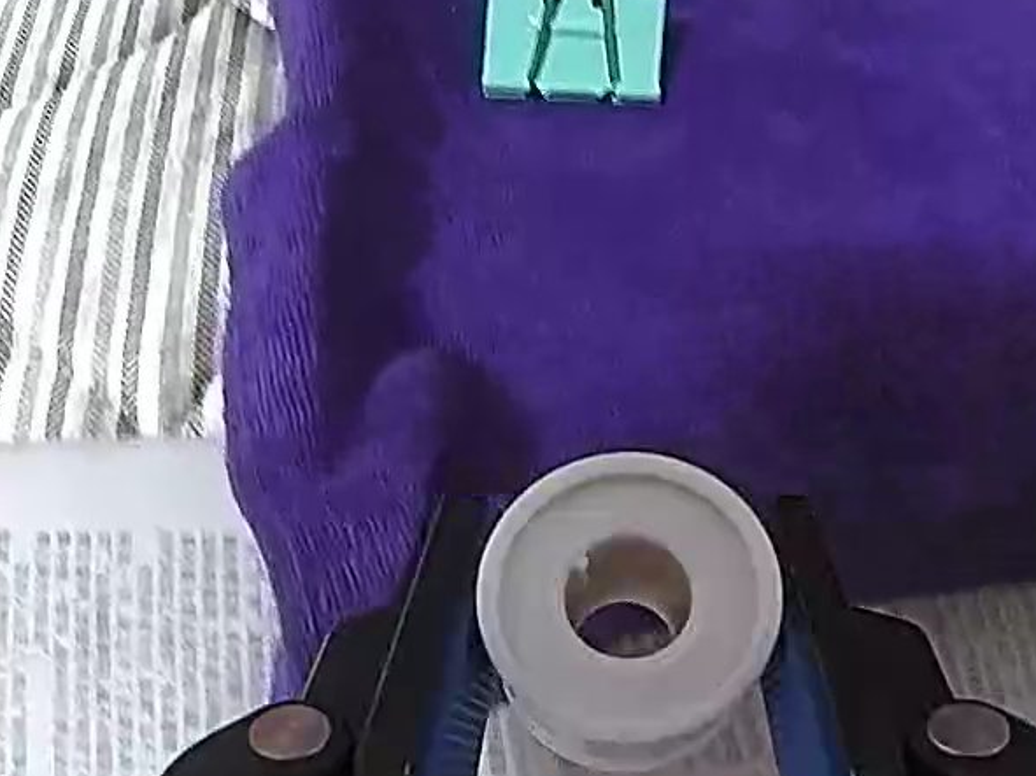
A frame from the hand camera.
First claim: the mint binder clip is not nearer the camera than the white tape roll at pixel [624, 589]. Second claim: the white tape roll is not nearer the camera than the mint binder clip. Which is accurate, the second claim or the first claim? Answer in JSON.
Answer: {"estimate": "the first claim"}
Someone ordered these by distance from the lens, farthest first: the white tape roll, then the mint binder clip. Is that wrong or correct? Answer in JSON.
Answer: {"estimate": "wrong"}
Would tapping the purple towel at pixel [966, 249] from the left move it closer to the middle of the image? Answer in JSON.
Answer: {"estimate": "no"}
